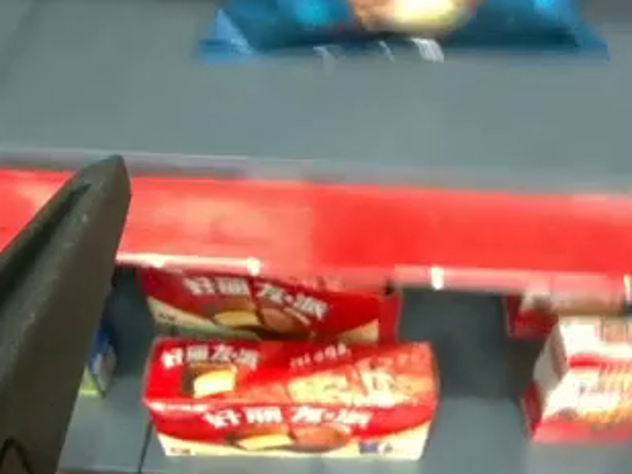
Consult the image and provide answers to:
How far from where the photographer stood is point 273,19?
1.038 feet

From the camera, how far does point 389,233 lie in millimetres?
284

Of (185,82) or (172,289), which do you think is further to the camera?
(172,289)

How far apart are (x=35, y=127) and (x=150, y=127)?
53 millimetres

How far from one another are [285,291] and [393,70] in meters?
0.314

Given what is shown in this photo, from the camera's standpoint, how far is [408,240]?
0.933ft

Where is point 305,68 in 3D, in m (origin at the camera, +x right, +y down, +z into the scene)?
(-0.005, -0.083, 0.324)

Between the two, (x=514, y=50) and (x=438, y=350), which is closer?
(x=514, y=50)

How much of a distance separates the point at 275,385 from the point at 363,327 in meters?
0.107

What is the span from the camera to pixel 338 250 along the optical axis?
0.951 ft

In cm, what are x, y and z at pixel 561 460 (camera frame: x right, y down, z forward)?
(22.3, 20.3, 60.2)

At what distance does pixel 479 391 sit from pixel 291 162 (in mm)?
437

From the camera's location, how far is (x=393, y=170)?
0.278m

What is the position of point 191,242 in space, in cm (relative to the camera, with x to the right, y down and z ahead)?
(-5.4, 0.2, 29.5)

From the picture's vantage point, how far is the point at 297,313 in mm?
615

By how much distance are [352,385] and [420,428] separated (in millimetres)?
74

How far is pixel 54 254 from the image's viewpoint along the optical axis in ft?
0.315

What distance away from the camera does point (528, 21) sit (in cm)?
30.7

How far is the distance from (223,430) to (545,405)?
0.276 meters

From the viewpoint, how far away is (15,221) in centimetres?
30.0

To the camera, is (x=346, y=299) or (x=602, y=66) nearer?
(x=602, y=66)
